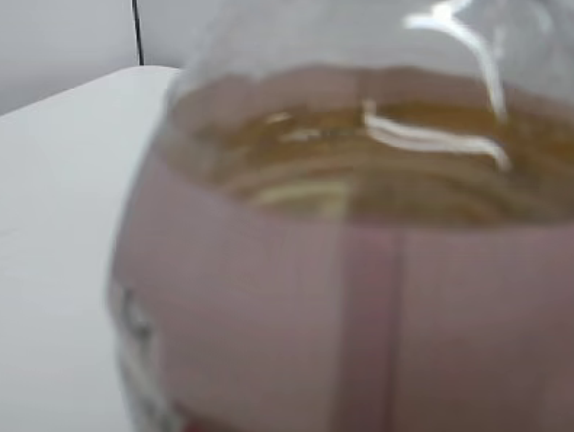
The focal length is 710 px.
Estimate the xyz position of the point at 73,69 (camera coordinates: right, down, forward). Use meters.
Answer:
(-0.190, -0.132, 0.669)

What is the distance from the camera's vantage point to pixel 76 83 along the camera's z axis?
67.5cm

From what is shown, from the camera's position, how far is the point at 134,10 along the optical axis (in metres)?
0.703

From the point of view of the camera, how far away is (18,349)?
1.024 feet

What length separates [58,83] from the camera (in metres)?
0.661

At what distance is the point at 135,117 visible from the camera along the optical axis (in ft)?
1.875

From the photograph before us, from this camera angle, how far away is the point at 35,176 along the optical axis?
0.471m

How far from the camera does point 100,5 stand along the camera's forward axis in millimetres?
674

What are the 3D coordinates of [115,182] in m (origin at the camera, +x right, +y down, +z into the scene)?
(-0.107, -0.021, 0.463)

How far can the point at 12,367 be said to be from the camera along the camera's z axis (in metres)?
0.301

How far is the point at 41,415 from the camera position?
0.904 feet
